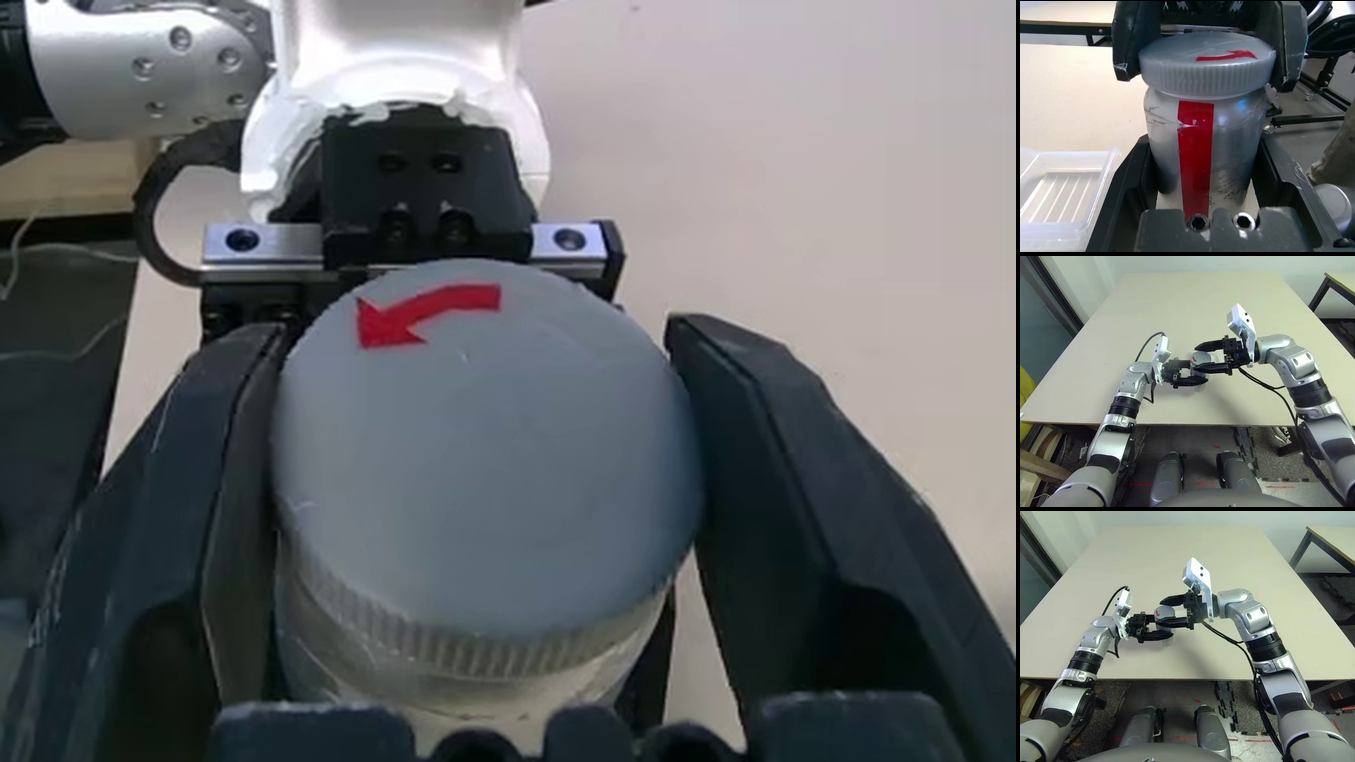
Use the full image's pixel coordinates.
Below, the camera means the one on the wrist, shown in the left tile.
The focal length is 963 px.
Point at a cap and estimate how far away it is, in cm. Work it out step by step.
Position in the image: (478, 468)
Edge pixels: (274, 489), (696, 518)
Size in the image = √((696 − 274)² + (518 − 489)²) = 423 px
True size ≈ 4.6 cm
Depth = focal length × true size ÷ size in the image = 963 × 4.6 ÷ 423 = 10.5 cm
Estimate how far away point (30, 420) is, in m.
1.005
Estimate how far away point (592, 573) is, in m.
0.099
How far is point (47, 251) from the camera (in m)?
1.153
